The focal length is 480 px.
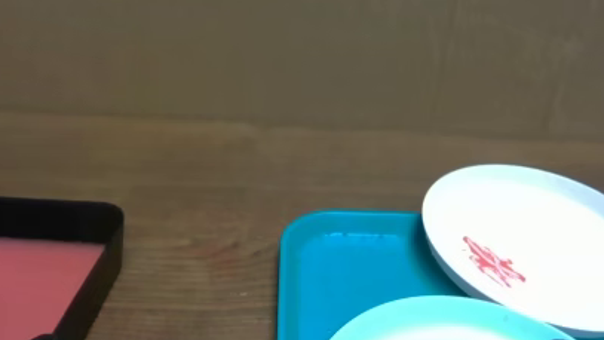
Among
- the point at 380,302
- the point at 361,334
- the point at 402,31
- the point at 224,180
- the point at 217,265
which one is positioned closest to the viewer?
the point at 361,334

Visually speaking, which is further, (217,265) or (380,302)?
(217,265)

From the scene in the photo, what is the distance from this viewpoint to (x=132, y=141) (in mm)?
551

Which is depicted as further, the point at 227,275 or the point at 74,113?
the point at 74,113

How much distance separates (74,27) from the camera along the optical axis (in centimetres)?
57.7

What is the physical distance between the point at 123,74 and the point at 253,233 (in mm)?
315

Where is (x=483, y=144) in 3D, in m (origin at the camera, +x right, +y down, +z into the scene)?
(0.221, -0.031, 0.590)

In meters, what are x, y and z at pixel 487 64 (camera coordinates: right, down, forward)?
(0.224, -0.127, 0.588)

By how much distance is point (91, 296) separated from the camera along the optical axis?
0.300 meters

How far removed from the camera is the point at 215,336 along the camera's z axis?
308 millimetres

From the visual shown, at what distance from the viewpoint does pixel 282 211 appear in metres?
0.440

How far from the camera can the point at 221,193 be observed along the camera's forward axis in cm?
46.1

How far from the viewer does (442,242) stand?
0.364 meters

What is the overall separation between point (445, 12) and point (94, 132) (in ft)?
1.419

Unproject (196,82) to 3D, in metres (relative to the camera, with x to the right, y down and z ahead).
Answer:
(-0.131, -0.108, 0.604)

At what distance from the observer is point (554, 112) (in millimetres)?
612

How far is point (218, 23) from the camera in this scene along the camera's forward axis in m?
0.573

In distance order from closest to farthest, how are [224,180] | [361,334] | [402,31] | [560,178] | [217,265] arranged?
[361,334] < [217,265] < [560,178] < [224,180] < [402,31]

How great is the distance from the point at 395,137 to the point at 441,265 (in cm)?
27.4

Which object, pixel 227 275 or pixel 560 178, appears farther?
pixel 560 178

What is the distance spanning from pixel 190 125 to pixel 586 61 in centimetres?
48.7

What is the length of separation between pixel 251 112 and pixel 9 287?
0.358 m

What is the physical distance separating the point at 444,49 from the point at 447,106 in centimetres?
7.1
